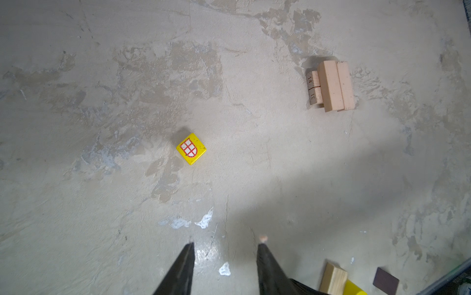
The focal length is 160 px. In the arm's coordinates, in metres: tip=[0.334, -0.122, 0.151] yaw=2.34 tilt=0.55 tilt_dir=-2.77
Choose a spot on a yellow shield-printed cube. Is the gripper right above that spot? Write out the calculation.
Yellow shield-printed cube: at (190, 148)
Where the gripper would land: (201, 185)
Offset right in the image ≈ -0.016 m
Offset up in the image ≈ 0.047 m
Image right, in the arm's axes = (cos(yaw), sin(yaw)) = (cos(2.34), sin(2.34)) = (-0.696, 0.718)
Image up, in the arm's axes = (-sin(yaw), cos(yaw)) = (-0.718, -0.696)
Move = offset right * image right + offset up * image up = -0.016 * (-0.696, 0.718) + 0.047 * (-0.718, -0.696) = (-0.023, -0.044) m
New position = tip + move = (0.334, -0.122) + (-0.023, -0.044) = (0.311, -0.166) m
Distance to move = sqrt((-0.023)^2 + (-0.044)^2) = 0.050 m
Lined up (within 0.02 m)? 0.050 >= 0.02, so no
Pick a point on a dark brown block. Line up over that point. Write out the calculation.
Dark brown block: at (385, 282)
Where the gripper would land: (201, 185)
Offset right in the image ≈ 0.315 m
Offset up in the image ≈ -0.170 m
Image right, in the arm's axes = (cos(yaw), sin(yaw)) = (cos(2.34), sin(2.34)) = (-0.696, 0.718)
Image up, in the arm's axes = (-sin(yaw), cos(yaw)) = (-0.718, -0.696)
Move = offset right * image right + offset up * image up = 0.315 * (-0.696, 0.718) + (-0.170) * (-0.718, -0.696) = (-0.097, 0.344) m
New position = tip + move = (0.334, -0.122) + (-0.097, 0.344) = (0.237, 0.222) m
Distance to move = sqrt((-0.097)^2 + 0.344^2) = 0.357 m
Lined up already (within 0.02 m)? 0.357 >= 0.02, so no
